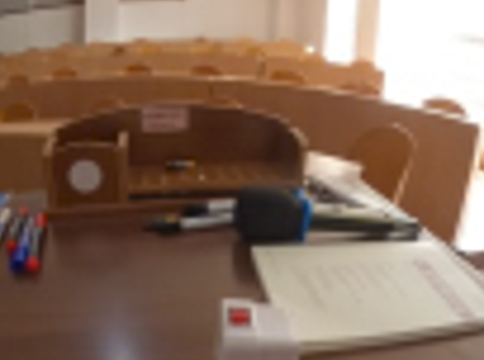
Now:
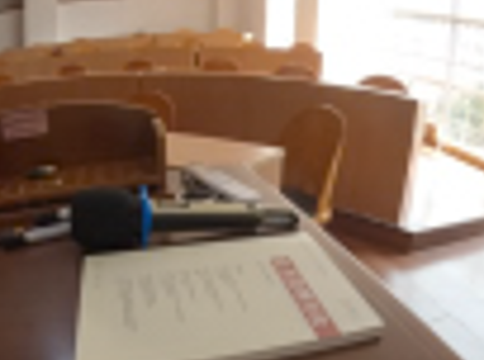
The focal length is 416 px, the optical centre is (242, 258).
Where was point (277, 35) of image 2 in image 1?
[336, 50]
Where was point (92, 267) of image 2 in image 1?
[262, 256]
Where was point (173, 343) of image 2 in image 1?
[359, 320]
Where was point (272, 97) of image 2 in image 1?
[341, 112]
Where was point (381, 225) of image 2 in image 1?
hidden
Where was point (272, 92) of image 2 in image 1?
[341, 107]
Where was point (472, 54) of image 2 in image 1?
out of view
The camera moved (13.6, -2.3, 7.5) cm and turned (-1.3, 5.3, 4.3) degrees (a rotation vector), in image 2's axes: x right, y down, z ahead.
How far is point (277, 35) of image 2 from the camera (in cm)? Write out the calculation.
Same point in image 1: (336, 50)
Lens distortion: too large to triangulate
Depth ≈ 582.6 cm
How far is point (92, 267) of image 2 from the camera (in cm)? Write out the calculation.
Same point in image 1: (262, 256)
Lens distortion: too large to triangulate
Depth ≈ 41.6 cm
